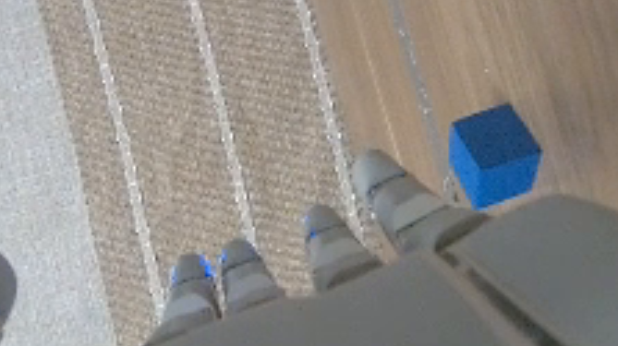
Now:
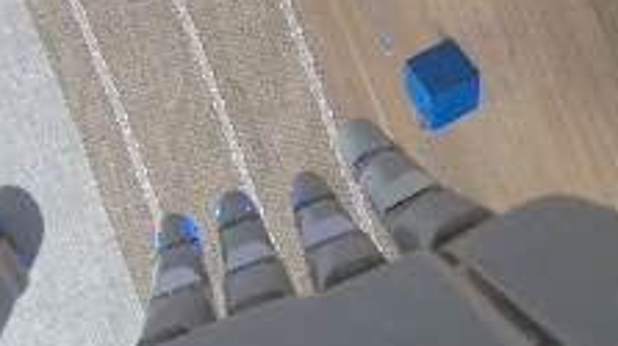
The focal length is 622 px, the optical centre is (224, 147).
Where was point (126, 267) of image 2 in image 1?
[106, 298]
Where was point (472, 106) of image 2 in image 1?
[528, 187]
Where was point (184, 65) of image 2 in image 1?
[196, 92]
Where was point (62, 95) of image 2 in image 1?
[63, 105]
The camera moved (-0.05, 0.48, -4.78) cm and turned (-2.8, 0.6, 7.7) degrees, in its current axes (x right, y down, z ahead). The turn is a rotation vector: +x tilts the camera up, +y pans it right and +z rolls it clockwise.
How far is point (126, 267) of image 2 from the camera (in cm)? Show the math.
Same point in image 1: (106, 298)
Lens distortion: small, but non-square pixels can throw off triangulation
Estimated depth ≈ 68.9 cm
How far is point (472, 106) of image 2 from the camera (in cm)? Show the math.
Same point in image 1: (528, 187)
Lens distortion: small
Without the rotation = (528, 187) rotated by (2.8, -0.6, -7.7) degrees = (520, 116)
Shift in x = 520 − 472 = 48 px
Pixels from centre = 520 − 224 = 296 px
Depth = (focal length × move right − pixels from centre × move ahead) / shift = (622 × (-0.05) − 296 × (-4.78)) / 48 = (-31.1 − (-1414.88)) / 48 = 1383.78 / 48 = 28.8 cm
